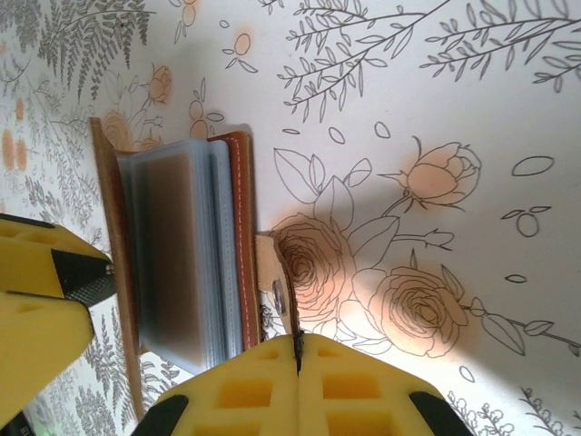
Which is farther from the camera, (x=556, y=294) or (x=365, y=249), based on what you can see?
(x=365, y=249)

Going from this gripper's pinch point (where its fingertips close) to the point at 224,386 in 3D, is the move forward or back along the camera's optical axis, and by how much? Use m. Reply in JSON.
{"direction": "back", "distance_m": 0.025}

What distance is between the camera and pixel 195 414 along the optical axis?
5.7cm

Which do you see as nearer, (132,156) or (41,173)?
(132,156)

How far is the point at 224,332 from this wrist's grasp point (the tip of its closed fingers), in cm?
5.2

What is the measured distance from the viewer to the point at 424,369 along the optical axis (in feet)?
0.338

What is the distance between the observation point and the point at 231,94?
143 mm

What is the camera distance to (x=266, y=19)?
128mm

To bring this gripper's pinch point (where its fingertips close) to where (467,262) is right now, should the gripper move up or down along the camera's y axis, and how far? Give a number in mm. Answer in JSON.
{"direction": "up", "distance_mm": 24}

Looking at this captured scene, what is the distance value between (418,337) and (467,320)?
0.016 metres

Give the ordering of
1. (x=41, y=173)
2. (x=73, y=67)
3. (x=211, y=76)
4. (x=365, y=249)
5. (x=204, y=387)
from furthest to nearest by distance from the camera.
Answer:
(x=41, y=173) > (x=73, y=67) > (x=211, y=76) > (x=365, y=249) > (x=204, y=387)

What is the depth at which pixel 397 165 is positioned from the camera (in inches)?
4.05

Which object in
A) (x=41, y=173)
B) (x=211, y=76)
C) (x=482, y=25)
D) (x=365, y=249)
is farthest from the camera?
(x=41, y=173)

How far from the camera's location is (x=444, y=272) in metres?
0.097

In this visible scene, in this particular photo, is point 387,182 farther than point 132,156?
No

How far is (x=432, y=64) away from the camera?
95mm

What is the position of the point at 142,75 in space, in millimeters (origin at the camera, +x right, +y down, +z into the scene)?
(-78, -73, 182)

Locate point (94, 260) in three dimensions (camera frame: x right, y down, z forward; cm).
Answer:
(-7.7, 1.7, 13.7)

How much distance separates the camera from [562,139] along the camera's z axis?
79 mm

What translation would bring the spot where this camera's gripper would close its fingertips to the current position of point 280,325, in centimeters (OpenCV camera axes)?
(-0.6, 0.5, 4.1)

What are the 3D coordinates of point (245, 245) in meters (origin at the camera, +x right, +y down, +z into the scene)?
(-0.018, 0.011, 0.136)

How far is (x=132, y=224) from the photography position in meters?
0.163

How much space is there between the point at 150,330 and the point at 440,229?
131mm

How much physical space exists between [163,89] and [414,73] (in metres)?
0.123

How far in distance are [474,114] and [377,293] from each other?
0.189ft

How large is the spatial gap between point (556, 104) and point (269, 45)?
0.092 meters

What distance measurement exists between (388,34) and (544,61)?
40mm
